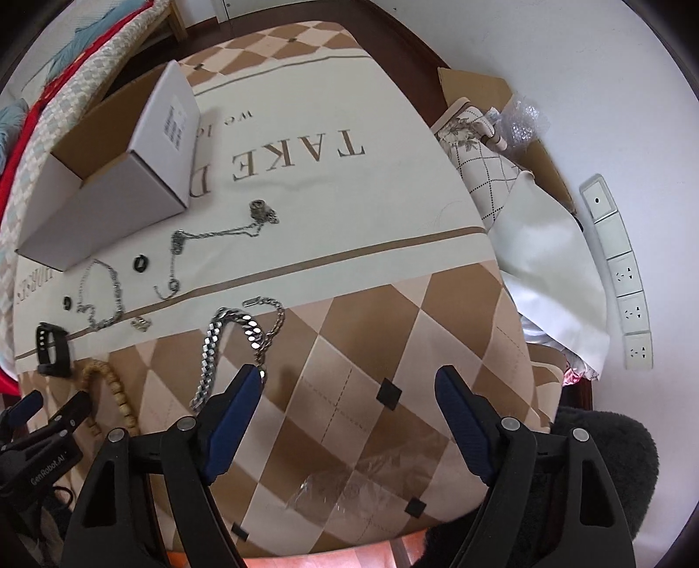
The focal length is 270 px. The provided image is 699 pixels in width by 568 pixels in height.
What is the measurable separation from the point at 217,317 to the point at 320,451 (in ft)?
0.330

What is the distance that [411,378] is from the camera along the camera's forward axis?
0.147 metres

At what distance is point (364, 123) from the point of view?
7.12 inches

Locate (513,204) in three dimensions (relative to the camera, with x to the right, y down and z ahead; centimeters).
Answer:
(32.8, -18.4, 43.8)

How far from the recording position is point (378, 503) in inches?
5.17

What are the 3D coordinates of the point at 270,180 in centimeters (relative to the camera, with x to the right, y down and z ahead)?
(-5.3, -8.0, 16.8)

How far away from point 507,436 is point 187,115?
27.8cm

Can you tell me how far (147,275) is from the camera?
155mm

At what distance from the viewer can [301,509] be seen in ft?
0.425

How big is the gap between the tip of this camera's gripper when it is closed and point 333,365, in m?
0.021

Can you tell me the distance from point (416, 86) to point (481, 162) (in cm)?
63.3

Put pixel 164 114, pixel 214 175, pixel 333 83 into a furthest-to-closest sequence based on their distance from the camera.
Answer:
pixel 333 83
pixel 214 175
pixel 164 114

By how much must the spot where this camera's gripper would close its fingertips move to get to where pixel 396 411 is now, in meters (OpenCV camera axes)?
(0.027, 0.029, 0.014)

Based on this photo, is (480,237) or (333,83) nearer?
(480,237)

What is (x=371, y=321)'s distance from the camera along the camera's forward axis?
0.153 m

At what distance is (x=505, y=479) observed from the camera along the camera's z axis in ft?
0.149

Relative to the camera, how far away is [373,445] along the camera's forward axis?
139 millimetres

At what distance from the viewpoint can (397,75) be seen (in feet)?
2.598

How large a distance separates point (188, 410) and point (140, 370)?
49 millimetres

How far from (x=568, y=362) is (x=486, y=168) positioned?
42.1 cm

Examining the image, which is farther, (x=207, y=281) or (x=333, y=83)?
(x=333, y=83)

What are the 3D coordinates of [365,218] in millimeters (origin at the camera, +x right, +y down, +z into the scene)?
(11, -50, 164)

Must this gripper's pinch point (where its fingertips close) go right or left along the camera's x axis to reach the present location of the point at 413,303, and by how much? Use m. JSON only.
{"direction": "right", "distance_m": 0.037}

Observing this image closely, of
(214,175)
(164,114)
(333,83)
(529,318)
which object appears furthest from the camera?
(529,318)

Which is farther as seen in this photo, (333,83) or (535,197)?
(535,197)

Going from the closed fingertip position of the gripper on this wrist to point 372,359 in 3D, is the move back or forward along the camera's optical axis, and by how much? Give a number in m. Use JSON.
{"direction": "forward", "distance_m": 0.019}
